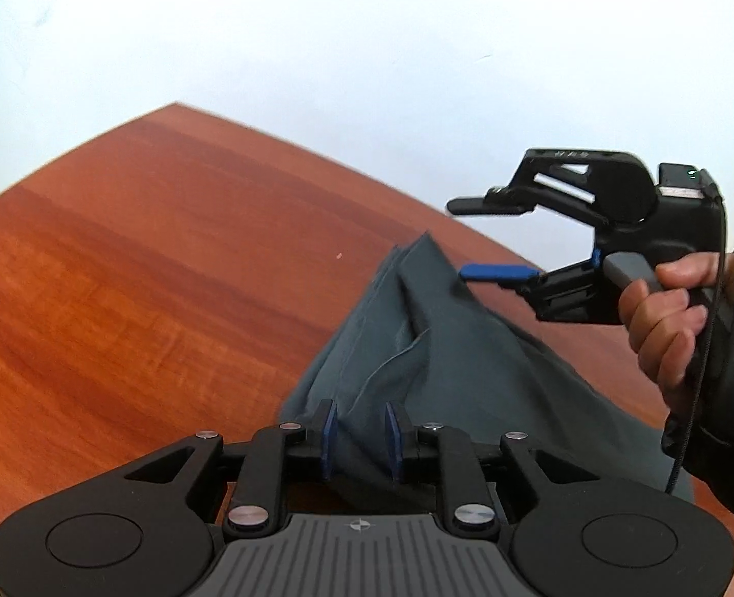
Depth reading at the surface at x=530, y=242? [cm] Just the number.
60.6
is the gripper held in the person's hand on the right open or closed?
open
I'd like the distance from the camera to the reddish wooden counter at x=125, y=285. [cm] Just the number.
23.9
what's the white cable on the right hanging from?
the cable is black, hangs from the hand-held gripper
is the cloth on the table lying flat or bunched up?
bunched up, with a raised peak
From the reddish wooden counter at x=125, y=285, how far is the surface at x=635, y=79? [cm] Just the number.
72.5
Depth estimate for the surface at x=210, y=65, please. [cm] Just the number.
51.6
